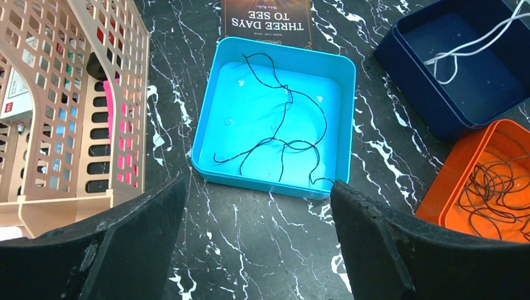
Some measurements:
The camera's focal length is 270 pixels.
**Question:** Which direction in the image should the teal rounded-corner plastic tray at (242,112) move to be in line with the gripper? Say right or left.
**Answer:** Right.

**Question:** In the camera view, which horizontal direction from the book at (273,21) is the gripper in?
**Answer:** Left.

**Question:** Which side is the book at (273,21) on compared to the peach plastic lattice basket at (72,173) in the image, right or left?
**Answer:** Right.

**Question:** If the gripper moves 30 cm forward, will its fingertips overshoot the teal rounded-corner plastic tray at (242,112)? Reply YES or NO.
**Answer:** YES.

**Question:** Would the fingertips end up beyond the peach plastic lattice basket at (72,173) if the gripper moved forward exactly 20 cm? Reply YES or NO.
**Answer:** YES.

